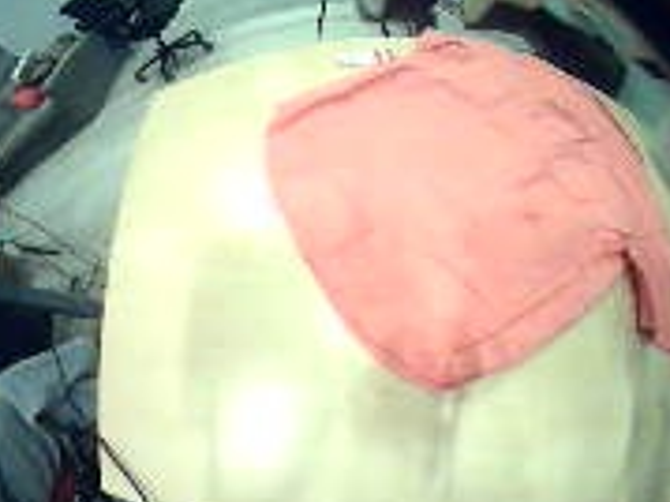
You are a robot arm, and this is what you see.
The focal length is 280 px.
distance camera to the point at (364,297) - 0.296m
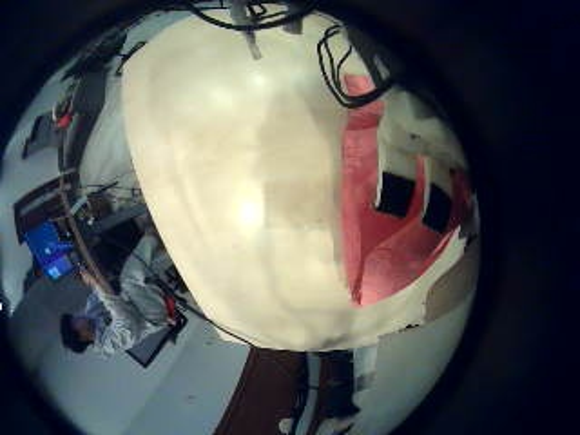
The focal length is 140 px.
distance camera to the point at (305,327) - 0.205m
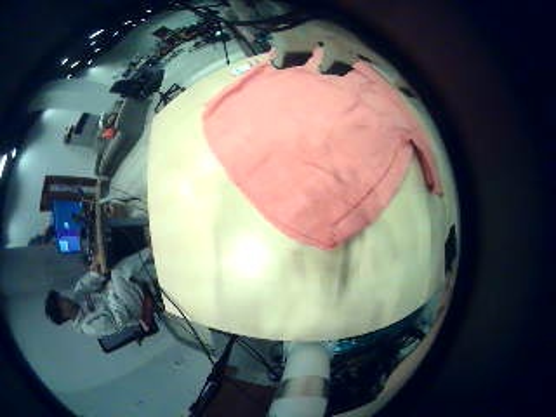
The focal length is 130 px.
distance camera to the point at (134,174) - 1.980m
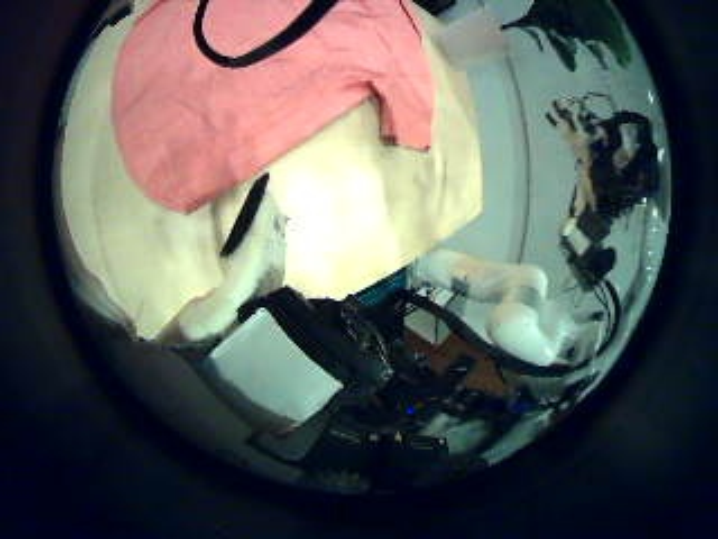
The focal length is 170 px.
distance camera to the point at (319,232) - 0.233m
